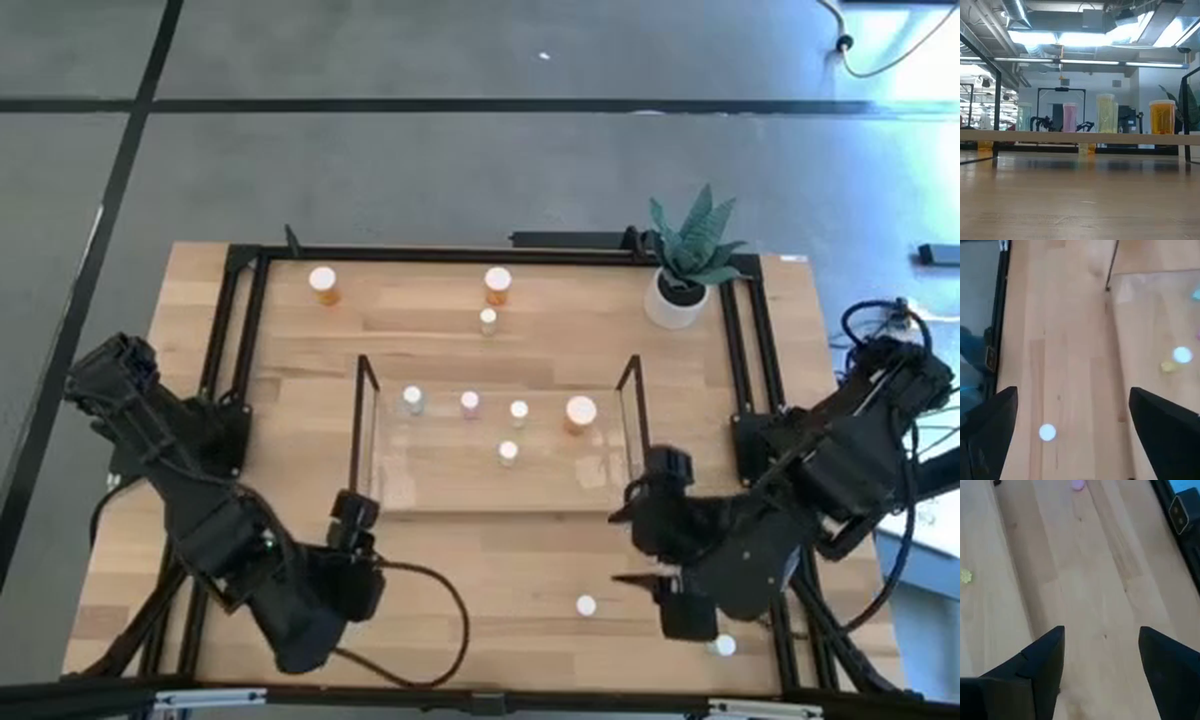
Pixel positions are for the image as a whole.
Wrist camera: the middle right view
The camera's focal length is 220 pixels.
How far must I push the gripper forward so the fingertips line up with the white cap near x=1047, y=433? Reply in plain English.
Only counting the approach direction, the white cap near x=1047, y=433 is forward of the fingertip plane by 0.221 metres.
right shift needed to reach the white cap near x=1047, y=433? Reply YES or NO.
NO.
